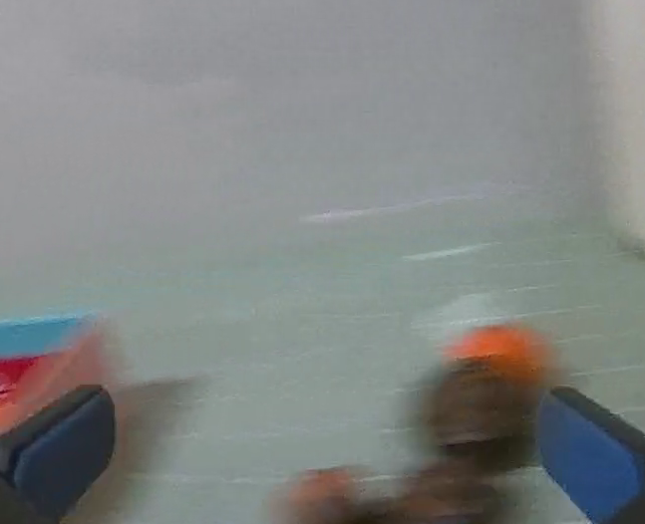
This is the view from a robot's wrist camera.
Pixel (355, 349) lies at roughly 39.2 cm from the camera.
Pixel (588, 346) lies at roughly 33.7 cm from the camera.
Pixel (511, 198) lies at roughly 52.4 cm from the camera.
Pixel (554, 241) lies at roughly 46.9 cm from the camera.
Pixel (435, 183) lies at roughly 53.9 cm from the camera.
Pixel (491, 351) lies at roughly 28.5 cm from the camera.
